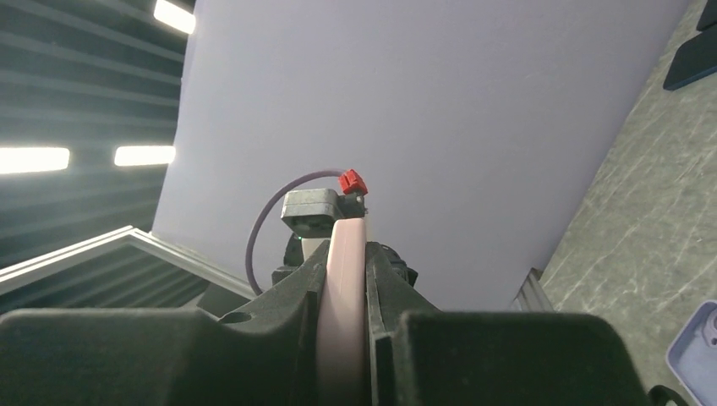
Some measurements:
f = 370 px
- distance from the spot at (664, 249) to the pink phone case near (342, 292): 46.9 cm.
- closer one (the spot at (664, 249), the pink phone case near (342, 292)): The pink phone case near (342, 292).
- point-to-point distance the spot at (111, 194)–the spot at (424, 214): 238.9 cm.
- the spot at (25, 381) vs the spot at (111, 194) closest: The spot at (25, 381).
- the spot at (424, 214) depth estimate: 77.2 cm.
